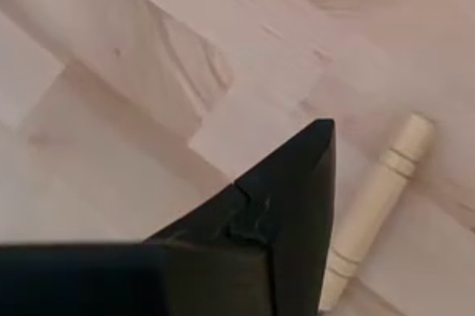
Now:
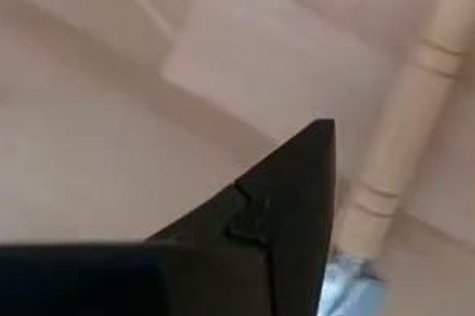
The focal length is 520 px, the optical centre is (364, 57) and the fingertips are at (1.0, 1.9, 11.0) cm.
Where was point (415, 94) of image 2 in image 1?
[379, 186]
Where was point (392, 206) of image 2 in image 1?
[351, 270]
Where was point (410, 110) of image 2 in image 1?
[374, 197]
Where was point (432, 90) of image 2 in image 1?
[392, 185]
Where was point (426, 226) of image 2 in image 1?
[373, 293]
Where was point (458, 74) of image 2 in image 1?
[411, 176]
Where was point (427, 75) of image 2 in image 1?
[390, 173]
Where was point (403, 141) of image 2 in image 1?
[366, 220]
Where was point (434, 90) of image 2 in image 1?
[393, 185]
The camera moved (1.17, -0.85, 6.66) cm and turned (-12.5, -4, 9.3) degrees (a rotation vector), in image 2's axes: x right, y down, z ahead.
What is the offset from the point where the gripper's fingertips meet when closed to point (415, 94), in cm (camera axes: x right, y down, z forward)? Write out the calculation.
Match in image 1: (379, 186)
Lens distortion: small
Corrected for the turn = (379, 186) rotated by (12.5, 4, -9.3) degrees = (426, 64)
Parallax in y = 64 − 94 = -30 px
Pixels from centre = 64 − 57 = 7 px
Depth = (focal length × move down − pixels from centre × move ahead) ÷ parallax = (520 × (-0.85) − 7 × 6.66) ÷ (-30) = (-442 − 46.62) ÷ (-30) = -488.62 ÷ (-30) = 16.3 cm
Right of the camera = (x − centre x) × depth ÷ focal length = (415 − 364) × 16.3 ÷ 520 = 1.6 cm
Down from the camera = (y − centre y) × depth ÷ focal length = (94 − 57) × 16.3 ÷ 520 = 1.2 cm
From the fingertips = (right, down, depth) − fingertips = (1.6, 1.2, 16.3) − (1.0, 1.9, 11.0) = (0.6, -0.7, 5.3) cm
Between the fingers? no
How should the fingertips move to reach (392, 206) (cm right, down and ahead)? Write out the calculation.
Match in image 1: (351, 270)
Lens distortion: small
Corrected for the turn = (351, 270) rotated by (12.5, 4, -9.3) degrees = (411, 144)
Parallax in y = 144 − 206 = -62 px
Pixels from centre = 144 − 57 = 87 px
Depth = (focal length × move down − pixels from centre × move ahead) ÷ parallax = (520 × (-0.85) − 87 × 6.66) ÷ (-62) = (-442 − 579.42) ÷ (-62) = -1021.42 ÷ (-62) = 16.5 cm
Right of the camera = (x − centre x) × depth ÷ focal length = (392 − 364) × 16.5 ÷ 520 = 0.9 cm
Down from the camera = (y − centre y) × depth ÷ focal length = (206 − 57) × 16.5 ÷ 520 = 4.7 cm
From the fingertips = (right, down, depth) − fingertips = (0.9, 4.7, 16.5) − (1.0, 1.9, 11.0) = (-0.1, 2.8, 5.5) cm
Between the fingers? no
